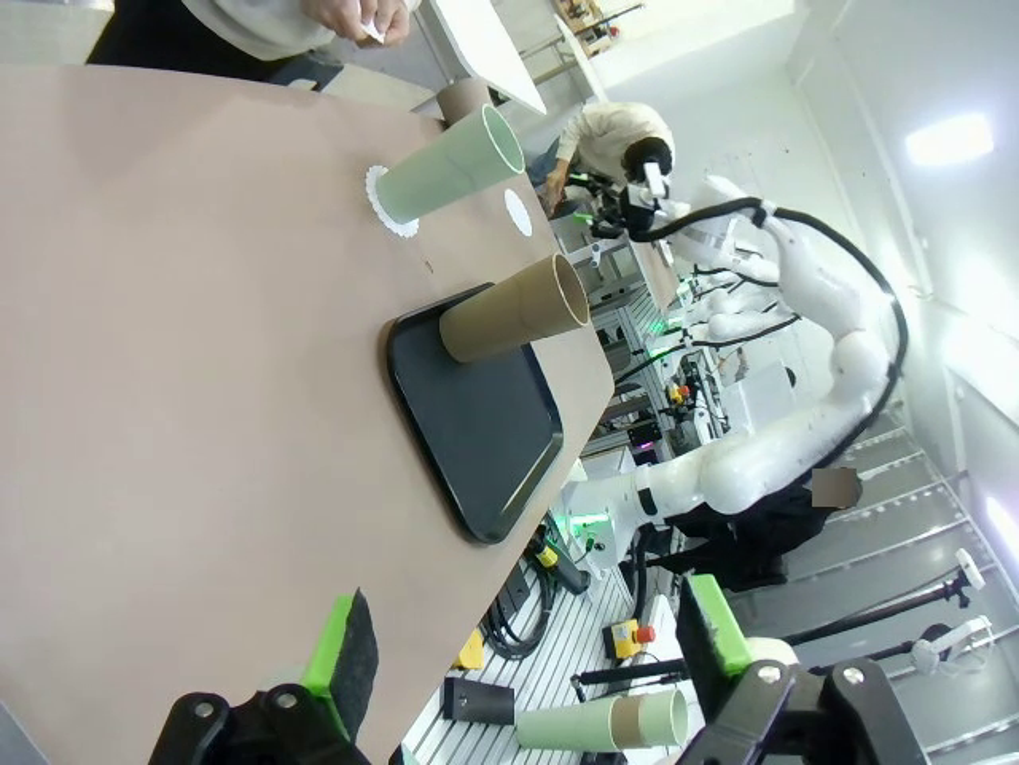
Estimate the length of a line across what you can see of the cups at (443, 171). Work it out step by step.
Actual size ~ 18.6 cm
Opposite edges: (375, 211), (514, 132)
Size in pixels = sqrt((514 - 375)**2 + (211 - 132)**2) = 160 px
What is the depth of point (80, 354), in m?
0.28
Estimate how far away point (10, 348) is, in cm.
23.9
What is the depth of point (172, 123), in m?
0.39
